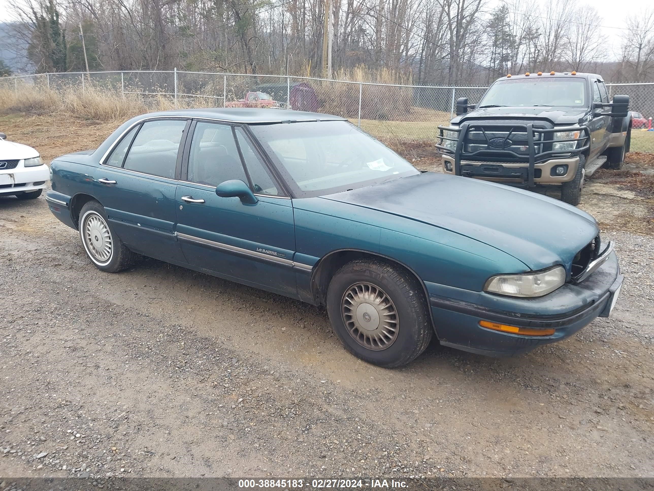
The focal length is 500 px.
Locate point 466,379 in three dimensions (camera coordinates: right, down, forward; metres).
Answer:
(0.88, 0.84, 3.14)

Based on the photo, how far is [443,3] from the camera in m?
37.4

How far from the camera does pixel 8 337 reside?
3.62 meters

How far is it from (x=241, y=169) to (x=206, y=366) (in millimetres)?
1438

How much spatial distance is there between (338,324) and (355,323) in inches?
6.0

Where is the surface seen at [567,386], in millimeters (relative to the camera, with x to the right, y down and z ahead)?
(1466, 863, 3049)

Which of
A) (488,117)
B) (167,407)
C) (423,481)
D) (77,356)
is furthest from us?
(488,117)

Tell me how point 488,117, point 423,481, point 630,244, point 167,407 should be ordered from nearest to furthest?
1. point 423,481
2. point 167,407
3. point 630,244
4. point 488,117

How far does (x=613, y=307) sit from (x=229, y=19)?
3097 cm

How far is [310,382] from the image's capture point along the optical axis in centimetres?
311

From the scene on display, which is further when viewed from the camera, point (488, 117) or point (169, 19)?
point (169, 19)

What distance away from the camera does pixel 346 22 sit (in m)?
33.9

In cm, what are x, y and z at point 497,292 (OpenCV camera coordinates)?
(92, 25, 271)

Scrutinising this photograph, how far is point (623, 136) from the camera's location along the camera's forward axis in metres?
9.52

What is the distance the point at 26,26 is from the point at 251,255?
36.1 meters

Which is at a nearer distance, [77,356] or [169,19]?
[77,356]

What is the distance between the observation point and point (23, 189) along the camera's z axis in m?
7.39

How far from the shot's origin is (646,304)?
4164 millimetres

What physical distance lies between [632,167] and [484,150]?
5.50m

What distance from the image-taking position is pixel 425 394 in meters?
2.98

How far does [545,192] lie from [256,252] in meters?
6.04

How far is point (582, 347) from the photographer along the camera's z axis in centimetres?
352

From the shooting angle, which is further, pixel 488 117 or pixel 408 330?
pixel 488 117
